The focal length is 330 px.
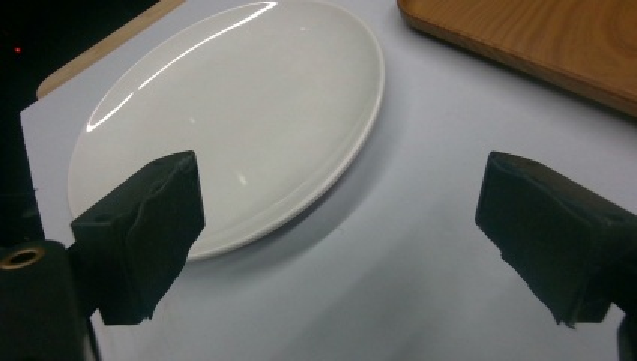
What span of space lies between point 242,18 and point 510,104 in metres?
0.211

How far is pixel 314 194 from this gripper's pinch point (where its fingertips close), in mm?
34

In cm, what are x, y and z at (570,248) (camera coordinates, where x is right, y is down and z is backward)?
(5.1, 1.4, -6.5)

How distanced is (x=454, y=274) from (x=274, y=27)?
0.217 m

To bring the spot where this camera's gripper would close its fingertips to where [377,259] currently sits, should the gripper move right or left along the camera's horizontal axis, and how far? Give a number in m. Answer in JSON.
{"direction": "right", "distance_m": 0.019}

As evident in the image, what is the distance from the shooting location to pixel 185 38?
0.883 feet

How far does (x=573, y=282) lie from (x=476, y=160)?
86 millimetres

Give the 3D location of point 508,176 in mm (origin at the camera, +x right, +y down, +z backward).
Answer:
(47, -1, -81)

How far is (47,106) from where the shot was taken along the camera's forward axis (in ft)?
0.951

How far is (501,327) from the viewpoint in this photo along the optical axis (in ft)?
0.355

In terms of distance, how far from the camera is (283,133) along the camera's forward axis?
18.6 centimetres

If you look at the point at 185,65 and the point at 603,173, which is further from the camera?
the point at 185,65

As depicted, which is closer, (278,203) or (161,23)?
(278,203)

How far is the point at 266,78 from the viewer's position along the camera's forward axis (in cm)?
21.8

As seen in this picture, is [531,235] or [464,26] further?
[464,26]

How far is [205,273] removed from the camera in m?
0.151

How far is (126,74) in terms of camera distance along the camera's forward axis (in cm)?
24.7

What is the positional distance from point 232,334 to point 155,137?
0.144 m

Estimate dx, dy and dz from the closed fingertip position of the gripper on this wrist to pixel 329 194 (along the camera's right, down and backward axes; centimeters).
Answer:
(0.1, 1.1, -4.8)

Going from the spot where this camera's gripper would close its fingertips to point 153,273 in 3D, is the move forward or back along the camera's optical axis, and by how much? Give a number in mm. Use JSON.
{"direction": "back", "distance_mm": 37}

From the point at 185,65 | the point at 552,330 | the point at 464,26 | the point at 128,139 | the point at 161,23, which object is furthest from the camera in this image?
the point at 161,23

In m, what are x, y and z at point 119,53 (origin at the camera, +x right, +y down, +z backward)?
(-0.190, -0.121, -0.308)

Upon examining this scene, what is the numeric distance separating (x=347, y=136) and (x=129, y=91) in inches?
7.24

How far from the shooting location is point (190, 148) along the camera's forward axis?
0.658ft

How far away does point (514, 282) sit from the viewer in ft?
0.375

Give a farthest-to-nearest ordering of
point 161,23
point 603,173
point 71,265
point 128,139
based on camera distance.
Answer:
point 161,23 → point 128,139 → point 603,173 → point 71,265

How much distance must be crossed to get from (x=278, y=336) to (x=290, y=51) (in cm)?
18.1
